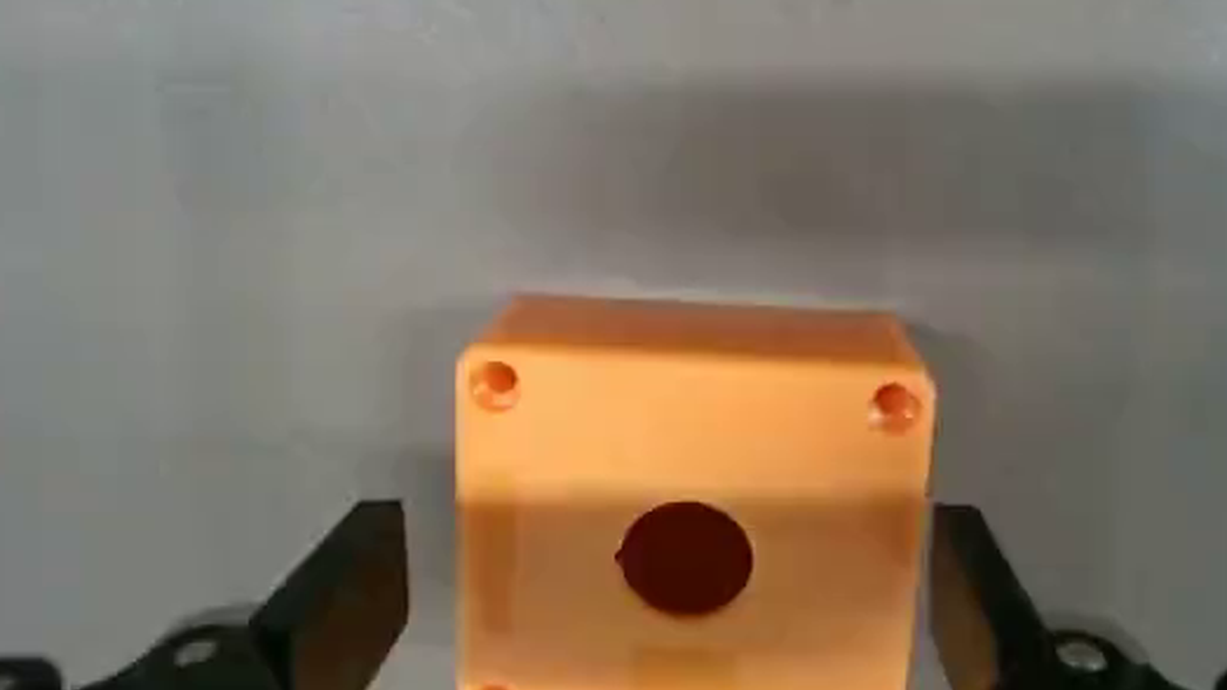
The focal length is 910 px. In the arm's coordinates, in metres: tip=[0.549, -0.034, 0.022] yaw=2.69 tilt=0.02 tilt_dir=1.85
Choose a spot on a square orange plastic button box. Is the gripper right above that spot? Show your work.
Square orange plastic button box: at (695, 479)
Spot straight below the gripper: (673, 519)
Gap right in the image ≈ 0.004 m
Gap up in the image ≈ 0.011 m
Image right, in the arm's axes = (cos(yaw), sin(yaw)) = (cos(2.69), sin(2.69)) = (-0.900, 0.436)
Image up, in the arm's axes = (-sin(yaw), cos(yaw)) = (-0.436, -0.900)
Move = gap right × image right + gap up × image up = 0.004 × (-0.900, 0.436) + 0.011 × (-0.436, -0.900) = (-0.008, -0.008) m
Goal = tip + move = (0.549, -0.034) + (-0.008, -0.008) = (0.541, -0.042) m
Length of the move = √((-0.008)² + (-0.008)²) = 0.011 m
Lined up (within 0.02 m)? 0.011 < 0.02, so yes
